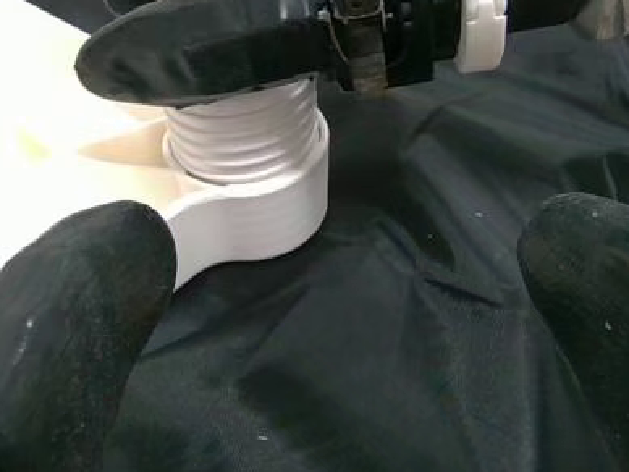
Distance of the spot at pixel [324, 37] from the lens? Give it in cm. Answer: 14.4cm
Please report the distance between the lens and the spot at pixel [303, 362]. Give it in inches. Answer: 7.2in
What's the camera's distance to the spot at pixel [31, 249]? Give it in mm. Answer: 77mm
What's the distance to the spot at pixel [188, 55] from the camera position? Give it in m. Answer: 0.144m
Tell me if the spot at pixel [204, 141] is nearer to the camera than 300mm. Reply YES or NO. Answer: YES
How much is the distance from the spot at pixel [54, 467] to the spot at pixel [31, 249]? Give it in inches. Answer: 1.0in
